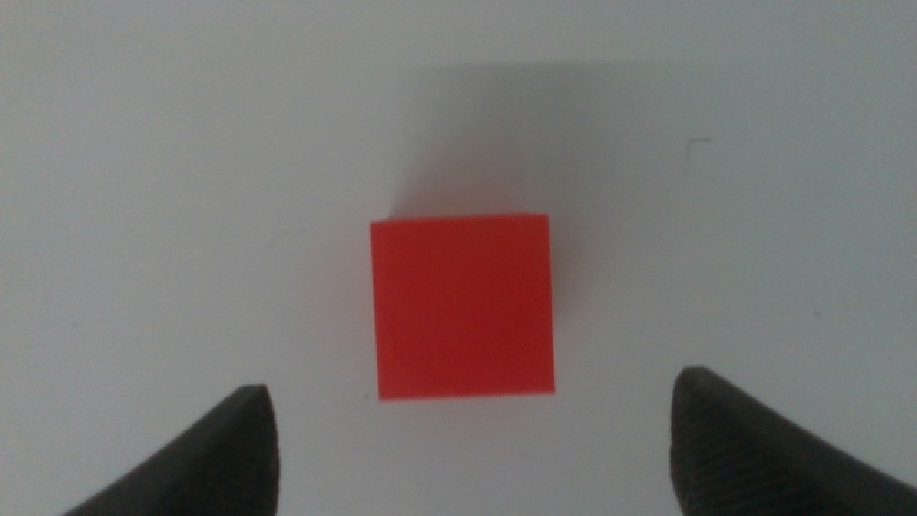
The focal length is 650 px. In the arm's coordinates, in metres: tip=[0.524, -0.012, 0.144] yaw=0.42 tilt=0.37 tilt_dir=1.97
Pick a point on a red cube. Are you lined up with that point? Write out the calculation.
Red cube: pixel (460, 265)
Spot straight below the gripper: (477, 360)
Gap right in the image: about -0.003 m
Gap up in the image: about 0.027 m
Image right, in the arm's axes = (cos(yaw), sin(yaw)) = (cos(0.42), sin(0.42)) = (0.913, 0.408)
Image up, in the arm's axes = (-sin(yaw), cos(yaw)) = (-0.408, 0.913)
Move = gap right * image right + gap up * image up = -0.003 * (0.913, 0.408) + 0.027 * (-0.408, 0.913) = (-0.014, 0.023) m
New position = tip + move = (0.524, -0.012) + (-0.014, 0.023) = (0.510, 0.011) m
Distance to move = sqrt((-0.014)^2 + 0.023^2) = 0.027 m
Lined up (within 0.02 m)? 0.027 >= 0.02, so no
